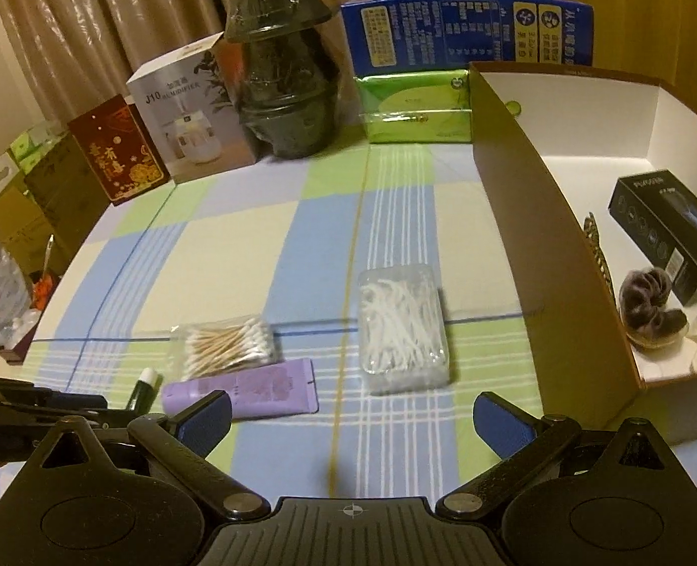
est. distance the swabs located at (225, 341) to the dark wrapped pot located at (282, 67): 319 mm
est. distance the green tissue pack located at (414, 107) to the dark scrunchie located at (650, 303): 335 mm
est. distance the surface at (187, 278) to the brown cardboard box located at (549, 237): 330 mm
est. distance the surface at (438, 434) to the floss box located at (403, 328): 73 mm
